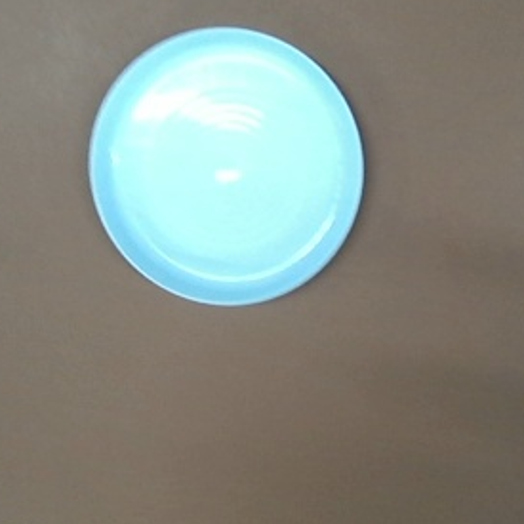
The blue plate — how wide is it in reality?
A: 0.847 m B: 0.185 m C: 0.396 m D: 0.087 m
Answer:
B
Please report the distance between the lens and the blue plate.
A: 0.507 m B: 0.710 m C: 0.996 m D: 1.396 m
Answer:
A
